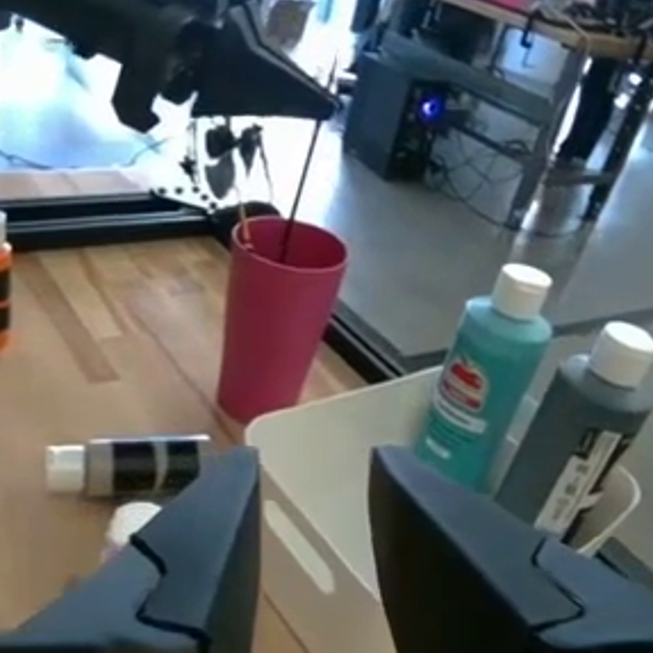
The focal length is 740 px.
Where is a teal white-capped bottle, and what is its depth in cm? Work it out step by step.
Pixel: (503, 333)
Endpoints: (449, 354), (526, 388)
Apparent size = sqrt((526 - 449)**2 + (388 - 354)**2) = 84 px
Real size ~ 4.7 cm
Distance from the camera = focal length * real size / apparent size = 740 * 4.7 / 84 = 41.4 cm
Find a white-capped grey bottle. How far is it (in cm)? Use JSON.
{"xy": [594, 408], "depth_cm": 36.5}
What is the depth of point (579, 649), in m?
0.056
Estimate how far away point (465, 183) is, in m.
3.589
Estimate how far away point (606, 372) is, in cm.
36.6
